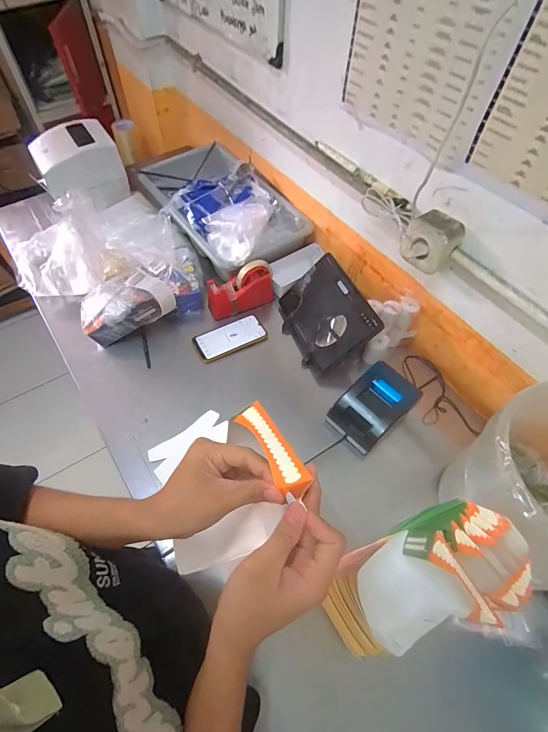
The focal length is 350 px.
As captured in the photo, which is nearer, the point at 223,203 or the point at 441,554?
the point at 441,554

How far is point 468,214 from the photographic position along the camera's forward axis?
2.067 ft

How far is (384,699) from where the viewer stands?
0.895 m

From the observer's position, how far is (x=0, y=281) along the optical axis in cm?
174.7

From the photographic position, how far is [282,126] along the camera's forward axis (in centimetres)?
88.8

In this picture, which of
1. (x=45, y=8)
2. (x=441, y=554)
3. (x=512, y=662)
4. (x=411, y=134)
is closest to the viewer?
(x=441, y=554)

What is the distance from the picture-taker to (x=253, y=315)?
0.909m

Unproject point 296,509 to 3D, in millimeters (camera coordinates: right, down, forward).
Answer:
(18, 126, 287)

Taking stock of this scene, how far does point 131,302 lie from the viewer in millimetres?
787

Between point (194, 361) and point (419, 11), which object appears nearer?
point (419, 11)

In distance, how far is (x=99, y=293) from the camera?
31.95 inches

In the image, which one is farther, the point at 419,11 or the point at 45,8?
the point at 45,8

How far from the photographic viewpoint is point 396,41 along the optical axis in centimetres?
60.9

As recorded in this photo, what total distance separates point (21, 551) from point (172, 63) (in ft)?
4.695

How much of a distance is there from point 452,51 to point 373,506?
827 millimetres

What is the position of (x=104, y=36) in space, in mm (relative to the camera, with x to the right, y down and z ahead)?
(-604, -1132, 1384)

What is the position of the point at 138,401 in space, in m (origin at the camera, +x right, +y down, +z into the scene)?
(-0.301, 0.085, 0.757)

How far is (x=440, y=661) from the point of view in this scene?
87.9 cm

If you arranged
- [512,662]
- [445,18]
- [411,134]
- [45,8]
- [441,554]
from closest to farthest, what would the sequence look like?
[441,554]
[445,18]
[411,134]
[512,662]
[45,8]

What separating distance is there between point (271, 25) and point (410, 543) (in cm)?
97.7

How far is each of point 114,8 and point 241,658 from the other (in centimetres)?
168.3

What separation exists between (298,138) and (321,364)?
511 millimetres

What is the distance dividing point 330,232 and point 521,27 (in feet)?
1.595
